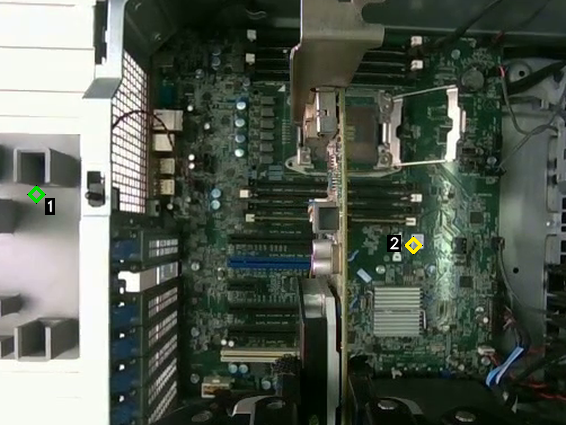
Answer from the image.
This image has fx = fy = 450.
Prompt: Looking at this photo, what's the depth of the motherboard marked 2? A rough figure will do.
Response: Roughly 396 millimetres.

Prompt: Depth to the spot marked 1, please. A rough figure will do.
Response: Roughly 416 millimetres.

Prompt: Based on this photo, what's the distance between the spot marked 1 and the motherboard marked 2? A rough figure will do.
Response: Roughly 348 millimetres.

